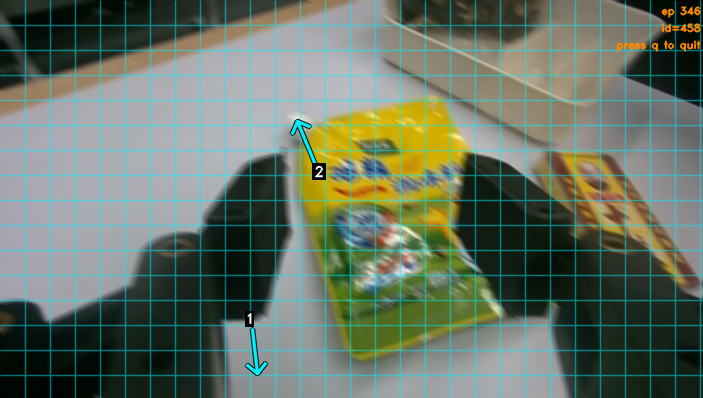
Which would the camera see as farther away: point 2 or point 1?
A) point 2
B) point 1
A)
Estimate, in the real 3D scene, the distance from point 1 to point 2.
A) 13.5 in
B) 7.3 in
B)
